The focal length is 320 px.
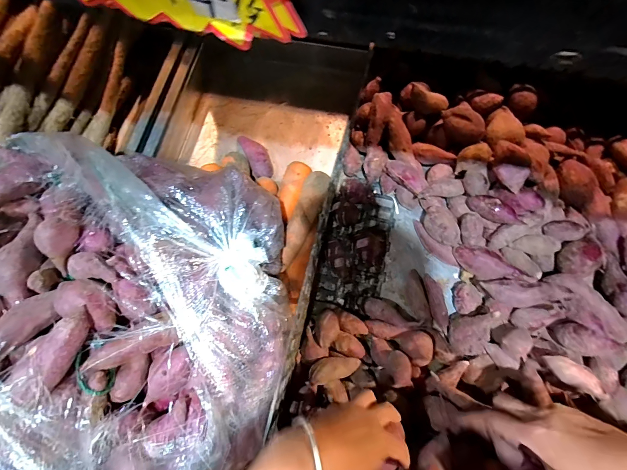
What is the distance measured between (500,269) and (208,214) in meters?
0.414

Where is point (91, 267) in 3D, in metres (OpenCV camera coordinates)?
(-0.236, 0.034, 0.338)

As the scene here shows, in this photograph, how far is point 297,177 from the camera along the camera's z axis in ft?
1.766

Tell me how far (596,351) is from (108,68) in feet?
2.972

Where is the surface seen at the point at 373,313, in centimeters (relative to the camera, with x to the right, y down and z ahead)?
(9.1, 11.9, 48.0)

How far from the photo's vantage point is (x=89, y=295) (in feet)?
1.124

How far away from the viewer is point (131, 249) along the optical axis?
344mm

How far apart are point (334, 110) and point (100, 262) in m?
0.588

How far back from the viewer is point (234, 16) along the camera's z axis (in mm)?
194

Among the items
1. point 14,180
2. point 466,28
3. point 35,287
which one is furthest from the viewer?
point 14,180

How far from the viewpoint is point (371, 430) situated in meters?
0.294

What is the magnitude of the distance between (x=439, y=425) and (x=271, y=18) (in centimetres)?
43.6

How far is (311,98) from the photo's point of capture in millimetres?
738

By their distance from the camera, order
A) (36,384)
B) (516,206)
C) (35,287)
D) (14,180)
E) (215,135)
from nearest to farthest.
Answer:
(36,384) → (35,287) → (14,180) → (516,206) → (215,135)

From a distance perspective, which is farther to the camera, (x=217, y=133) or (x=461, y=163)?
(x=217, y=133)

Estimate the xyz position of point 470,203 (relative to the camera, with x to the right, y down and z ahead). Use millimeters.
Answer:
(248, -49, 499)

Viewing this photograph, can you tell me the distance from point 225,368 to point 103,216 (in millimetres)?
227

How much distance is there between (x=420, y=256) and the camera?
538 mm

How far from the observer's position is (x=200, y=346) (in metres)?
0.338

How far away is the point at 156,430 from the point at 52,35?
663 mm

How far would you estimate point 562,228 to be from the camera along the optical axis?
0.484 meters

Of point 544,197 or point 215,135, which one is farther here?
point 215,135

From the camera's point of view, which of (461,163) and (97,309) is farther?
(461,163)
